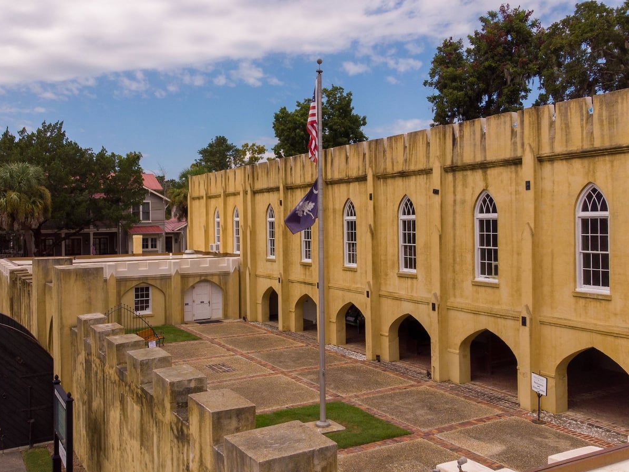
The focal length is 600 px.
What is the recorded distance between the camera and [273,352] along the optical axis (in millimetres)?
22983

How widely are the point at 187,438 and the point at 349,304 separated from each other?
54.5 ft

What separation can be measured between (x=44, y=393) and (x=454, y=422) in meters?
9.77

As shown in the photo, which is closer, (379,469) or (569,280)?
(379,469)

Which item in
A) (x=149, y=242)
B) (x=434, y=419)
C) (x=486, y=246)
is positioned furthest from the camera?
(x=149, y=242)

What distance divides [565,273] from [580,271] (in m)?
0.37

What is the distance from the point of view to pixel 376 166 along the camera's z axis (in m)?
21.8

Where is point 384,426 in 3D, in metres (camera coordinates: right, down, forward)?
(1.67, 4.50, 14.33)

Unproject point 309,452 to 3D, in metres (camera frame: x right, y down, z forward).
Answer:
(-0.05, 2.09, 5.83)

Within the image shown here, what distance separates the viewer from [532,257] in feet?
52.3

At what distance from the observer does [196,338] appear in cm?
2549

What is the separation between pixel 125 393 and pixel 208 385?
785 centimetres

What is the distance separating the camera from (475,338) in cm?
2254

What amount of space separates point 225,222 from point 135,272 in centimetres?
754

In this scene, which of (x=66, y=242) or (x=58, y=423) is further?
(x=66, y=242)

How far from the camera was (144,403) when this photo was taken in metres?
9.29

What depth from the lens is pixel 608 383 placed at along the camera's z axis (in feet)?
60.1

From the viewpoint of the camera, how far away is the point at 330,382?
1861cm

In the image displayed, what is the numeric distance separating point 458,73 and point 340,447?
101 feet

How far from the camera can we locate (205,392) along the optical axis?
7.74 m

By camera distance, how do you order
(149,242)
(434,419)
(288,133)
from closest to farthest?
(434,419)
(288,133)
(149,242)

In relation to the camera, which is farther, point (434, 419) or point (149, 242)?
point (149, 242)

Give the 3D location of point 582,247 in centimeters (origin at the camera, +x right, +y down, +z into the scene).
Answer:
(673, 30, 1531)
